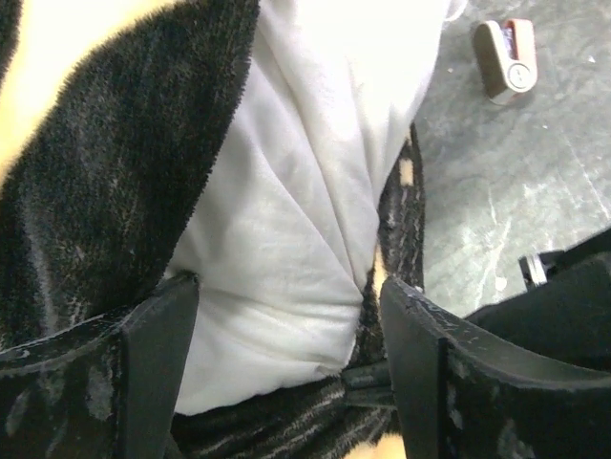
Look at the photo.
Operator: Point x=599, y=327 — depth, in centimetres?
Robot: 9.8
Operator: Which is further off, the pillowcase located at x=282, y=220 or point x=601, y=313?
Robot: pillowcase located at x=282, y=220
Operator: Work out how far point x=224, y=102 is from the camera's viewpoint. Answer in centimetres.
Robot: 10.7
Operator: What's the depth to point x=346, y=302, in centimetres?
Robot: 17.3
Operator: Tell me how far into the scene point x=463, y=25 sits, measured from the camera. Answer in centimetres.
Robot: 34.9
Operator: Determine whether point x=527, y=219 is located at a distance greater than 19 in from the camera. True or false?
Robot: False.
